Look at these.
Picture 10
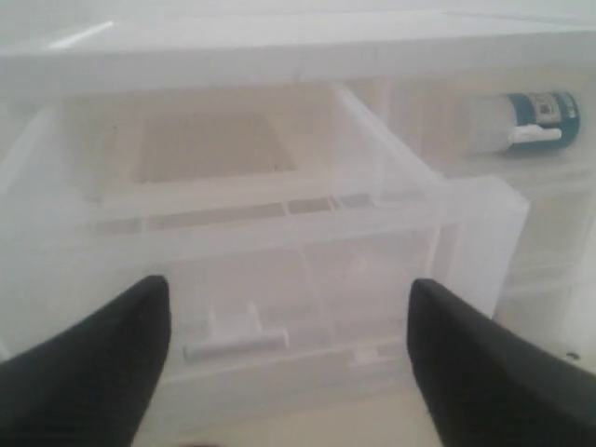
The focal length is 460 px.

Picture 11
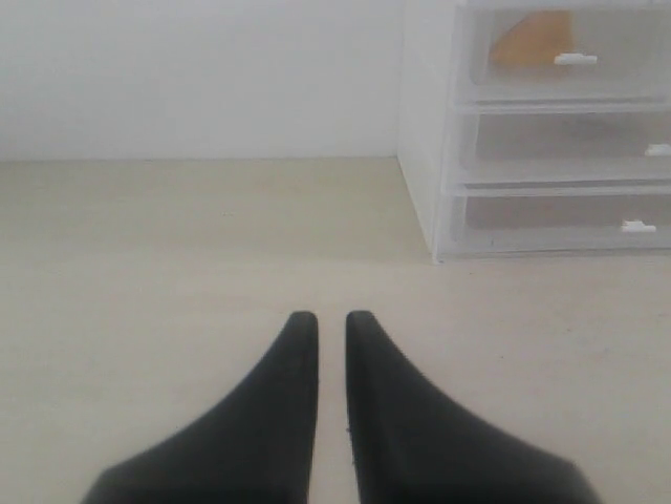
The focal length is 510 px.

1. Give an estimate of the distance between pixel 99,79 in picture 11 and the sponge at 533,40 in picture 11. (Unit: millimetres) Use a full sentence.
The 3D distance between pixel 99,79 in picture 11 and the sponge at 533,40 in picture 11 comes to 485mm.
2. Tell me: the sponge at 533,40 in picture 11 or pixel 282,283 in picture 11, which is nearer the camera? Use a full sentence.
Of pixel 282,283 in picture 11 and the sponge at 533,40 in picture 11, the one nearer the lens is the sponge at 533,40 in picture 11.
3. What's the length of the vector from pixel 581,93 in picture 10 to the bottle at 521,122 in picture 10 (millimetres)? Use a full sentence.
The distance of pixel 581,93 in picture 10 from the bottle at 521,122 in picture 10 is about 41mm.
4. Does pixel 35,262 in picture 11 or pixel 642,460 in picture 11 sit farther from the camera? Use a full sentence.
Of pixel 35,262 in picture 11 and pixel 642,460 in picture 11, the one farther from the camera is pixel 35,262 in picture 11.
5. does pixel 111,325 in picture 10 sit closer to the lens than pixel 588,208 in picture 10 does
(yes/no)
yes
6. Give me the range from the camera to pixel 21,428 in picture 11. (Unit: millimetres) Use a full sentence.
The z-distance from the camera to pixel 21,428 in picture 11 is 322mm.
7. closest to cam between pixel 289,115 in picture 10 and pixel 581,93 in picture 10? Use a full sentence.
Pixel 289,115 in picture 10 and pixel 581,93 in picture 10 differ in depth, and the closer of them is pixel 289,115 in picture 10.
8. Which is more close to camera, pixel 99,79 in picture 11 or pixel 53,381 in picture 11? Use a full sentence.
Between pixel 99,79 in picture 11 and pixel 53,381 in picture 11, the one more in the foreground is pixel 53,381 in picture 11.
